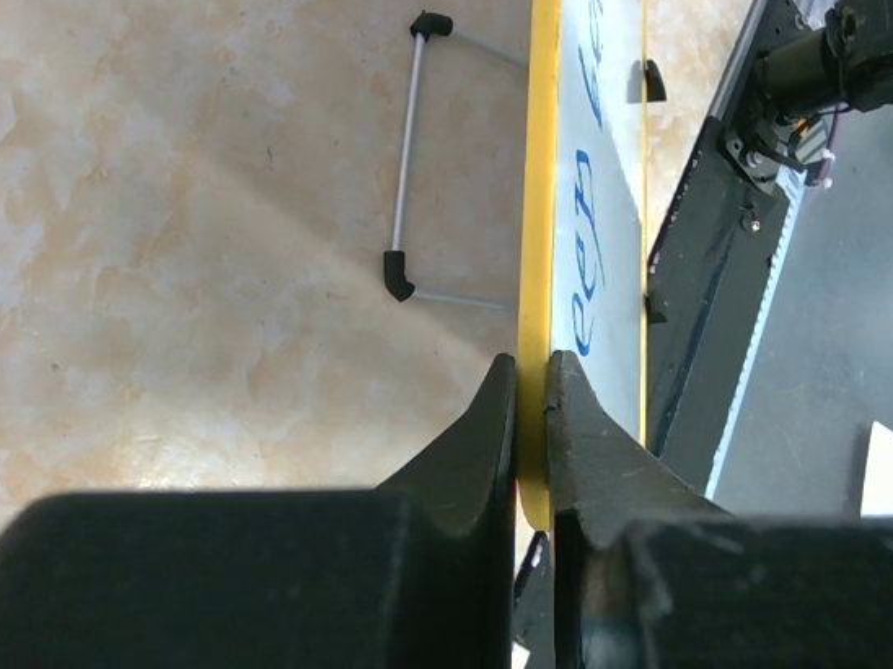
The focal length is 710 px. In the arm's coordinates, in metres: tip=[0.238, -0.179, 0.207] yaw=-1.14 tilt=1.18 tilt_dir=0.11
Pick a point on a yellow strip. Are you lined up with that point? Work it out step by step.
Yellow strip: at (546, 17)
Spot straight below the gripper: (256, 393)
Offset right in the image ~ -0.003 m
Offset up in the image ~ 0.077 m
Image right, in the arm's axes = (cos(yaw), sin(yaw)) = (cos(-1.14), sin(-1.14)) = (0.418, -0.909)
Image up, in the arm's axes = (-sin(yaw), cos(yaw)) = (0.909, 0.418)
Move = offset right * image right + offset up * image up = -0.003 * (0.418, -0.909) + 0.077 * (0.909, 0.418) = (0.069, 0.035) m
New position = tip + move = (0.238, -0.179) + (0.069, 0.035) = (0.307, -0.144) m
Distance to move = sqrt(0.069**2 + 0.035**2) = 0.077 m
Lined up (within 0.02 m)? 0.077 >= 0.02, so no
